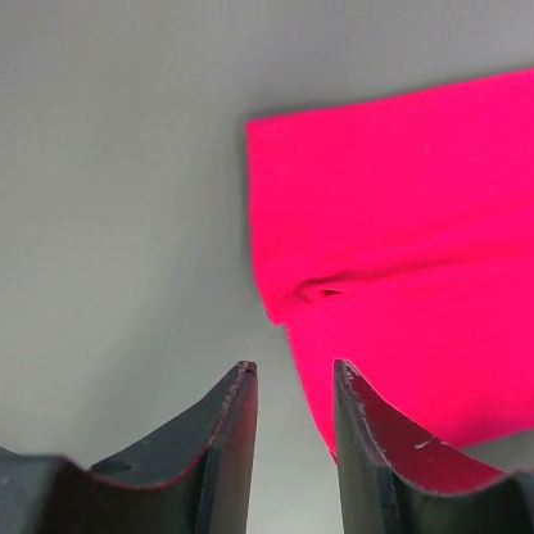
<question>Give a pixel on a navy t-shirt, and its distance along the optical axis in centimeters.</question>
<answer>Not in this picture</answer>
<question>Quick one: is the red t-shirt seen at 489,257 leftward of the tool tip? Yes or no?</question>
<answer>No</answer>
